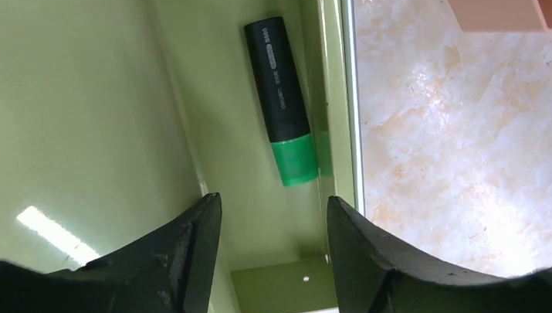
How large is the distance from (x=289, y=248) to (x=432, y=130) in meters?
0.178

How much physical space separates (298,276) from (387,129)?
0.160 metres

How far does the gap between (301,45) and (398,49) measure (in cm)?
12.3

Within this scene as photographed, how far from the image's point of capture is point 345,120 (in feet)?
0.551

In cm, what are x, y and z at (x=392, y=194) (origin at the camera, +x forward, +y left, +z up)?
(33.8, -11.8, -3.8)

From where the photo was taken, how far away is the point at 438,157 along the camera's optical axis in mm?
326

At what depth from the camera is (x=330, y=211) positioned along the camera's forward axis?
13.5 centimetres

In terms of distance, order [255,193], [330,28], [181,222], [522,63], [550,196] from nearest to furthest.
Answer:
[181,222] → [330,28] → [255,193] → [522,63] → [550,196]

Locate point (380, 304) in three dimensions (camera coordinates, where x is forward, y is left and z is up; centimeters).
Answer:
(7.2, -2.3, -3.2)

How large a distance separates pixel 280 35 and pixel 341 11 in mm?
51

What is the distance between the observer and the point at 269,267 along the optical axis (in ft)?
0.851

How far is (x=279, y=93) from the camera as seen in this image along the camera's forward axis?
0.671 feet

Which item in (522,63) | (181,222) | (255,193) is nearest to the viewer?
(181,222)

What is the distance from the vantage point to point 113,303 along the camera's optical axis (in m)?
0.052

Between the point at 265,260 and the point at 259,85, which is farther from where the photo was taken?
the point at 265,260

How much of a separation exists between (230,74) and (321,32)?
7.9cm

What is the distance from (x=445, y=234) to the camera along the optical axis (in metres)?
0.357

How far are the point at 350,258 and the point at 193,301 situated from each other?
0.162 ft

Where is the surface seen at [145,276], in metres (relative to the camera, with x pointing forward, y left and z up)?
(0.065, 0.026, -0.024)

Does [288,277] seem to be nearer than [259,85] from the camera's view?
No

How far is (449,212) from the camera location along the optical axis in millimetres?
348

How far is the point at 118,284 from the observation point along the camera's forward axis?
0.175 feet

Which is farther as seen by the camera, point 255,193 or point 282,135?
point 255,193
